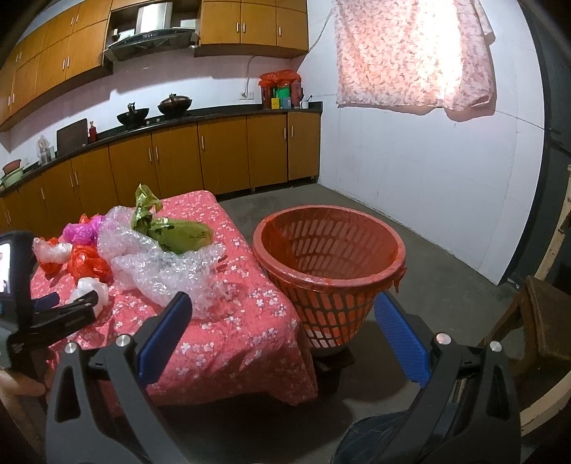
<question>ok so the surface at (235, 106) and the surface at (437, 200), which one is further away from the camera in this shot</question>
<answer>surface at (235, 106)</answer>
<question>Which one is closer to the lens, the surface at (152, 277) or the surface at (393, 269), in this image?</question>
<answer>surface at (152, 277)</answer>
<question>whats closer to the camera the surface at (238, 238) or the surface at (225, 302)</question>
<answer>surface at (225, 302)</answer>
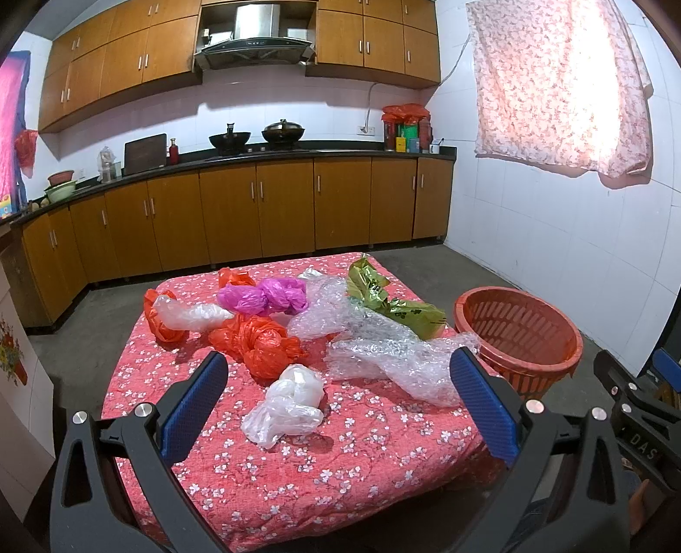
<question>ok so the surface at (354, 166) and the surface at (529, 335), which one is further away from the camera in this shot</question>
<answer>surface at (354, 166)</answer>
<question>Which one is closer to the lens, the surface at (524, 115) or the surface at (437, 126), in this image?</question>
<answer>surface at (524, 115)</answer>
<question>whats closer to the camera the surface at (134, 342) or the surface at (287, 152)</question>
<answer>surface at (134, 342)</answer>
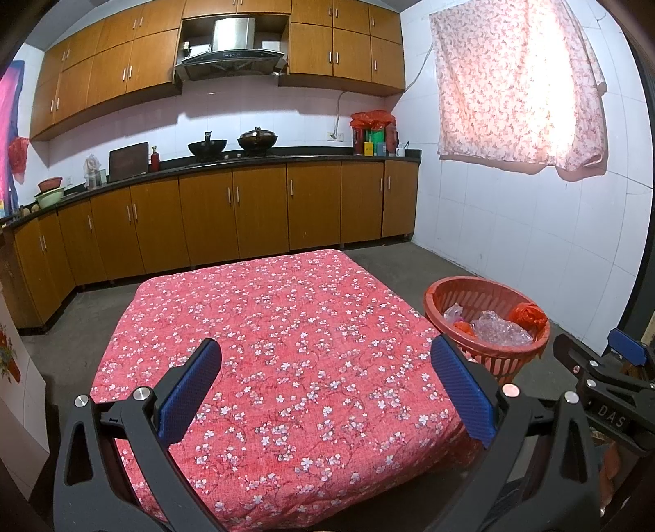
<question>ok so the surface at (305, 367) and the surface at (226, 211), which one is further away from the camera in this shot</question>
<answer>surface at (226, 211)</answer>
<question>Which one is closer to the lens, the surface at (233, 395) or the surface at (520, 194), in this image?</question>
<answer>surface at (233, 395)</answer>
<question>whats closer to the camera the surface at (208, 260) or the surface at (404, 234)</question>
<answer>surface at (208, 260)</answer>
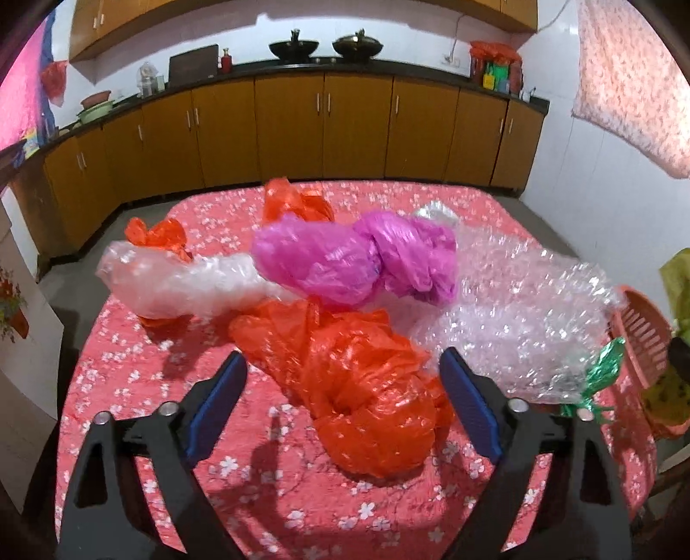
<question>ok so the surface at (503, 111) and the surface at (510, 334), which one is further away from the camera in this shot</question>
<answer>surface at (503, 111)</answer>
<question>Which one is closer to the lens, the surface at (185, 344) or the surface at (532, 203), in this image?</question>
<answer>surface at (185, 344)</answer>
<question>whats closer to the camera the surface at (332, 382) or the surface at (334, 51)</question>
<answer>surface at (332, 382)</answer>
